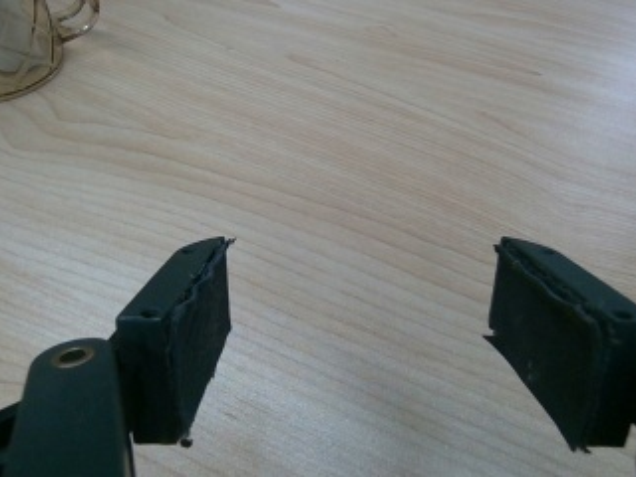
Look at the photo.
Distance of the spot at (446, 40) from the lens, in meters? about 0.28m
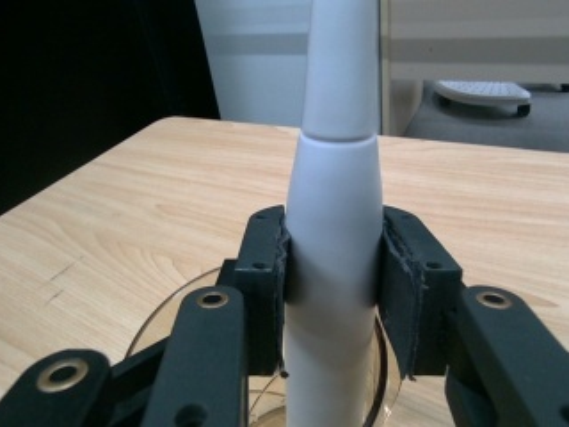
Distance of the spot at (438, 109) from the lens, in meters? about 1.70m
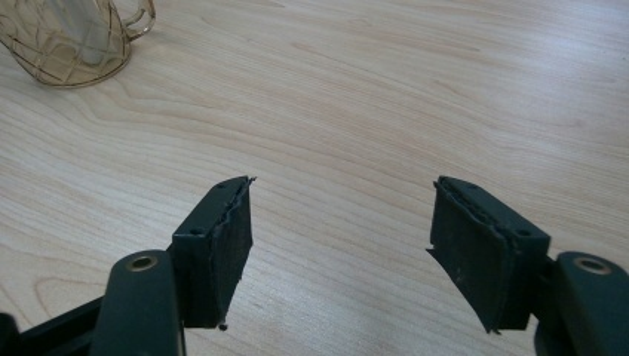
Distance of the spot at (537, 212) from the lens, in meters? about 0.17m
